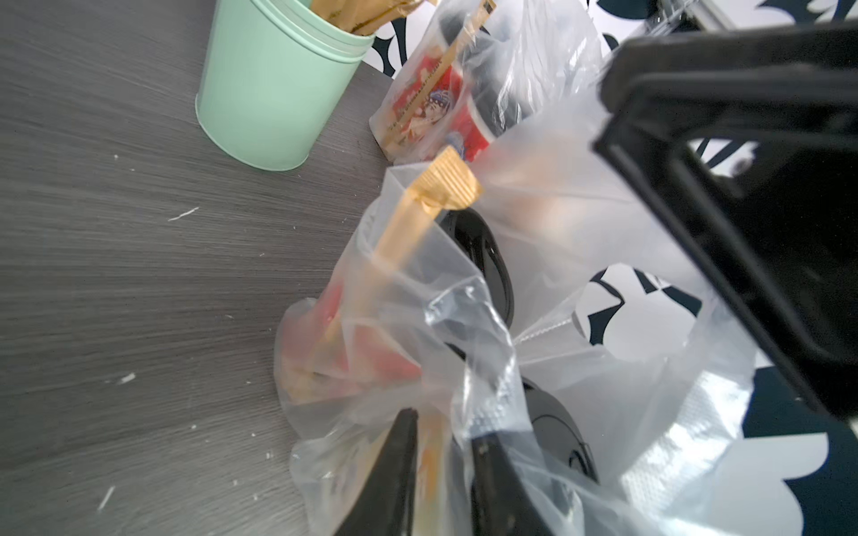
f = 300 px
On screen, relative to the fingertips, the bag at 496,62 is higher.
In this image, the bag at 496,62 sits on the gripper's right.
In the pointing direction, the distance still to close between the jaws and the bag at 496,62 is 27.4 cm.
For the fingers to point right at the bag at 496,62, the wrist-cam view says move up.
